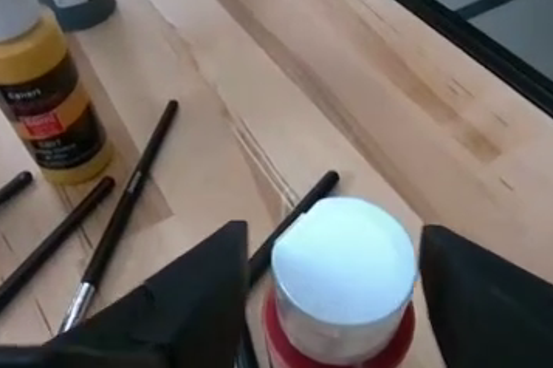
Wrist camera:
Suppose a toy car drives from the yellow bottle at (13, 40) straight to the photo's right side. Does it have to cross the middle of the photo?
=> Yes
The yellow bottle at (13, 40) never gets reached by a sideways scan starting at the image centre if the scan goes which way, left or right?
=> Right
